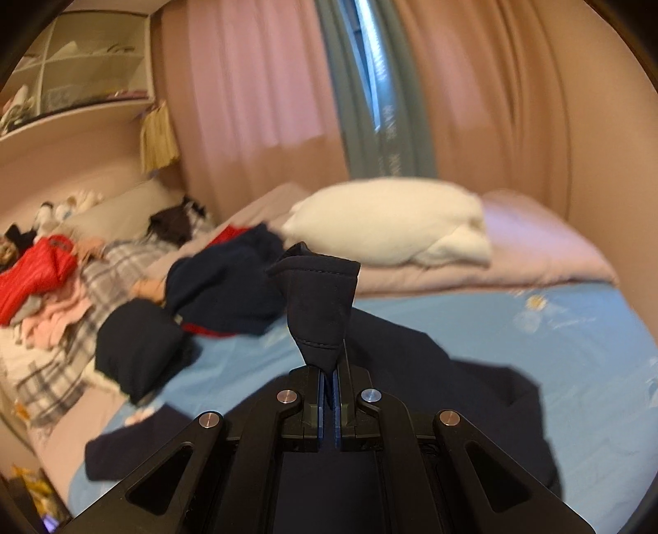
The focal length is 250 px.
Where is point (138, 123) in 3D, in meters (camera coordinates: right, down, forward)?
(-1.233, -1.038, 1.055)

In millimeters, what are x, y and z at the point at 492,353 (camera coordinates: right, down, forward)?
(314, 136, 399)

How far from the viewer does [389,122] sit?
39.64 inches

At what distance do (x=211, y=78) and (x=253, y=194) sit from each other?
0.782 meters

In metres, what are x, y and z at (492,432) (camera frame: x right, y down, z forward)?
(0.239, 0.219, 0.262)

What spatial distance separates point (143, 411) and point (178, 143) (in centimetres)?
147.3

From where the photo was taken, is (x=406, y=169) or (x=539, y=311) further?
(x=406, y=169)

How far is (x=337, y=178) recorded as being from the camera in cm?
121.2

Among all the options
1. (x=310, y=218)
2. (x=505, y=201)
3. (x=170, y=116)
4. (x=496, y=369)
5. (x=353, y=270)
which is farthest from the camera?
(x=170, y=116)

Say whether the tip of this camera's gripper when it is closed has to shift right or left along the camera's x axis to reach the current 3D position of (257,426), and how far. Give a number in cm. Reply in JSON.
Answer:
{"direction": "left", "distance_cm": 2.2}

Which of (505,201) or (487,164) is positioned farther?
(487,164)

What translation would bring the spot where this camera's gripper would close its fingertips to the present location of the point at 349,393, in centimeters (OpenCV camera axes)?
(0.7, 0.3, -4.5)

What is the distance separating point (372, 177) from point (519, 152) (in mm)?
810

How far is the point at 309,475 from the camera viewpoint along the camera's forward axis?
280 mm

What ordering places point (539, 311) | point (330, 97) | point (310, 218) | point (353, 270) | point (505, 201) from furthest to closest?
point (330, 97) → point (505, 201) → point (310, 218) → point (539, 311) → point (353, 270)

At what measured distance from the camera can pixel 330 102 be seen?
3.273 ft

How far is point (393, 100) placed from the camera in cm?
92.3

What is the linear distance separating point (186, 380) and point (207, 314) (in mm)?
175

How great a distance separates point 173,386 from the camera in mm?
467

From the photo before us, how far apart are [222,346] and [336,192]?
0.499m

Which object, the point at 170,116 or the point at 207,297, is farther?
the point at 170,116

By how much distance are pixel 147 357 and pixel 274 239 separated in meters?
0.433

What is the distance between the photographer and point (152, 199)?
1129mm

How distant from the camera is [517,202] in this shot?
809 millimetres

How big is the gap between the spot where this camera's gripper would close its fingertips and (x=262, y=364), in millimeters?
426

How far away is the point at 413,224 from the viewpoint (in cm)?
55.0

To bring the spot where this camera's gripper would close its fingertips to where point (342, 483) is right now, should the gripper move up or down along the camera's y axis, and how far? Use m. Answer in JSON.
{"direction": "down", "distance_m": 0.236}
